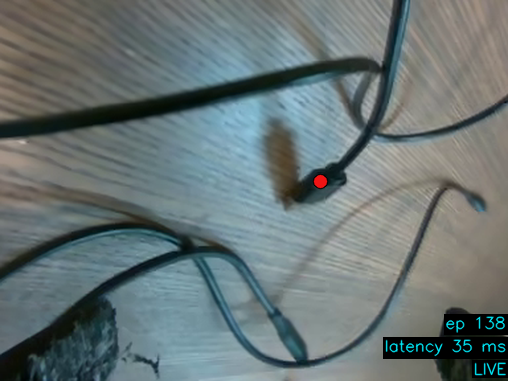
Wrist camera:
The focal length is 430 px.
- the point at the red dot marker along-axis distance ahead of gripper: 8.1 centimeters.
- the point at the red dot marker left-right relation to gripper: Right.
